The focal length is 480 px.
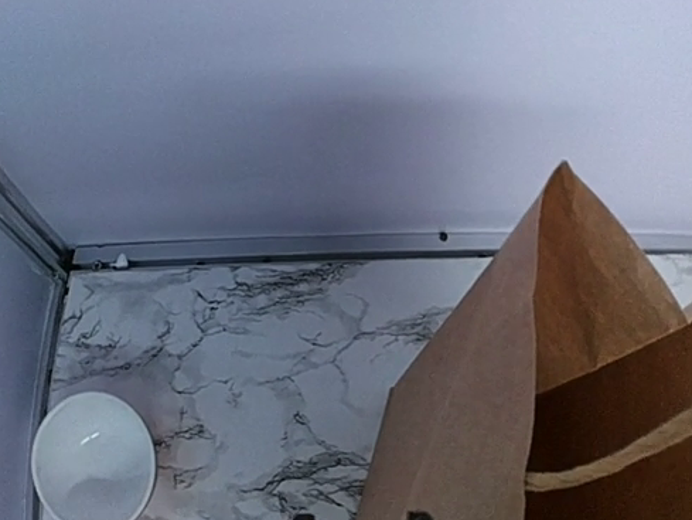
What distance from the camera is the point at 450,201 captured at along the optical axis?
0.444m

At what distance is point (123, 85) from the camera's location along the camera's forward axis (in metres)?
0.305

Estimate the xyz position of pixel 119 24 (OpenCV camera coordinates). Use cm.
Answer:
(-14.6, -15.2, 26.0)

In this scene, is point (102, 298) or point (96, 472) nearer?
point (96, 472)

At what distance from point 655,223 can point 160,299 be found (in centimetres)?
54.8

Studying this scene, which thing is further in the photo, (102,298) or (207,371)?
(102,298)

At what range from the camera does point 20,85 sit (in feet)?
0.947

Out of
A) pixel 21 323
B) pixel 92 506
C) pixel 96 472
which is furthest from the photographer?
pixel 21 323

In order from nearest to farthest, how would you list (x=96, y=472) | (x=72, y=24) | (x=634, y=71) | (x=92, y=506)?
(x=72, y=24)
(x=634, y=71)
(x=92, y=506)
(x=96, y=472)

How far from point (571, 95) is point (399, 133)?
13.8 centimetres

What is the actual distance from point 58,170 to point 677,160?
57.8 centimetres

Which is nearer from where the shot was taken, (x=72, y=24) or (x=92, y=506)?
(x=72, y=24)

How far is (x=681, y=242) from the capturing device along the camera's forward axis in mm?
482

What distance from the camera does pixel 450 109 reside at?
342mm

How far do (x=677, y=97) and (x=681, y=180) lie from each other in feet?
0.426

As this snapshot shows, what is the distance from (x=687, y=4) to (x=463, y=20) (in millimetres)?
162

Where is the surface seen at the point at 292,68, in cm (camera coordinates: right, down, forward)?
(-3.7, -12.9, 30.6)

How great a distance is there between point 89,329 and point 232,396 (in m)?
0.168

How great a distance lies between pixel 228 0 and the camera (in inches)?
10.07

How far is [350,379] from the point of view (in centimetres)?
41.0

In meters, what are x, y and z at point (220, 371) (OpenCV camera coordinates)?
(-0.114, 0.100, 0.412)

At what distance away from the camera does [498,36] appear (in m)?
0.280

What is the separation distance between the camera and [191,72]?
0.303m
